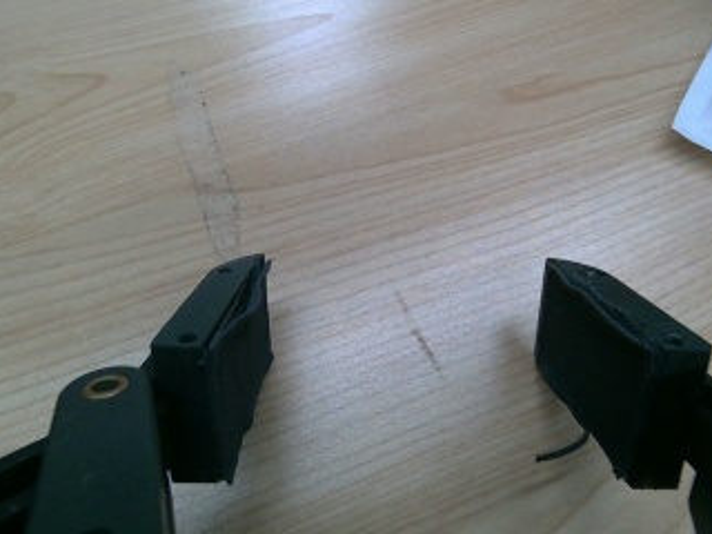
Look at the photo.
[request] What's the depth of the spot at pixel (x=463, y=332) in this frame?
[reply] 0.114 m
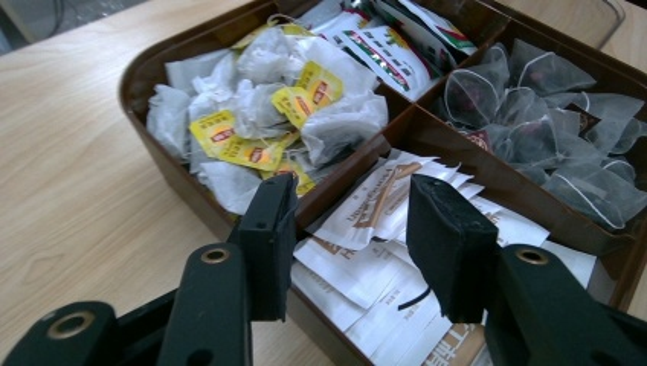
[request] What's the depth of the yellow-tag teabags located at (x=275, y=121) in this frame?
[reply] 0.189 m
